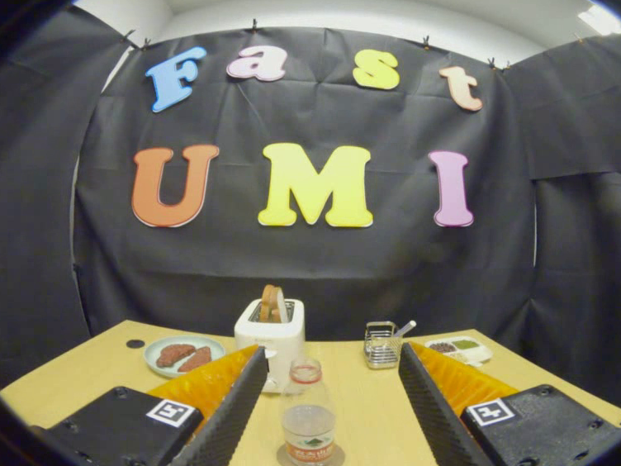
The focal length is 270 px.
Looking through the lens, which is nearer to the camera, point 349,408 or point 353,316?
point 349,408

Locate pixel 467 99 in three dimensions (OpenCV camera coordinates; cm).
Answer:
(65.7, -67.7, 88.6)

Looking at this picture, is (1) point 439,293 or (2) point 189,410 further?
(1) point 439,293

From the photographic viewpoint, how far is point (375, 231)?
799mm

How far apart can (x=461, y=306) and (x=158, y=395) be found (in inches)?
37.65

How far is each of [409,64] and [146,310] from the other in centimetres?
149.3

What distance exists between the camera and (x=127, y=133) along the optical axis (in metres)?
0.801

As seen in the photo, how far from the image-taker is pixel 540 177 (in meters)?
0.803

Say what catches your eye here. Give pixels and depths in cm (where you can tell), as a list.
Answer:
- table [374,442]: 28.8 cm
- coaster [288,463]
- bottle [309,418]

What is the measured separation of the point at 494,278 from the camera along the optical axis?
0.815 m

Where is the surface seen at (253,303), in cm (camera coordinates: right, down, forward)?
(-13.0, 17.9, 57.7)

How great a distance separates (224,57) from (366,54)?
593 millimetres

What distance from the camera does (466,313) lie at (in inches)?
31.59

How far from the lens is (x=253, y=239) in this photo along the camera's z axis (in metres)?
0.787

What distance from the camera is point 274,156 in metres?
0.822

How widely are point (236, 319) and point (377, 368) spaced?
44.9 cm

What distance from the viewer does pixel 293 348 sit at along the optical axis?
42.5 cm

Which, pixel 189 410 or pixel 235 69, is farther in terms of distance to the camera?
pixel 235 69
